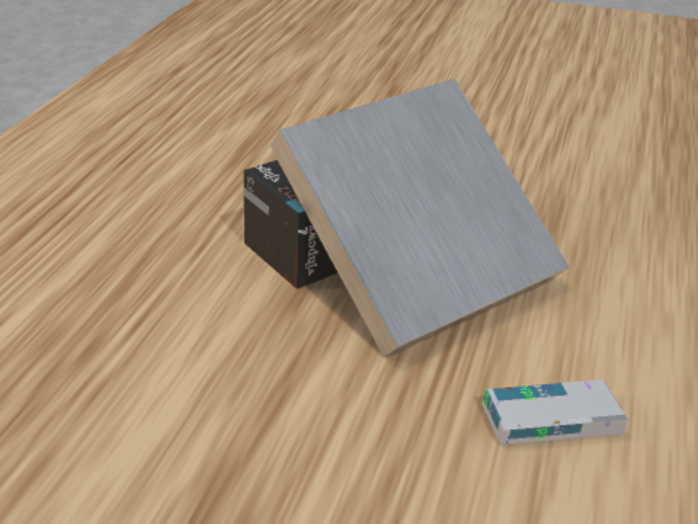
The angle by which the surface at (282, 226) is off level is 90 deg.
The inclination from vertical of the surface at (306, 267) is 0 deg.
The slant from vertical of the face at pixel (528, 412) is 90 deg.
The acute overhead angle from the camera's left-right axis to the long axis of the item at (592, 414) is 11 deg.
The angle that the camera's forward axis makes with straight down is 55 deg.
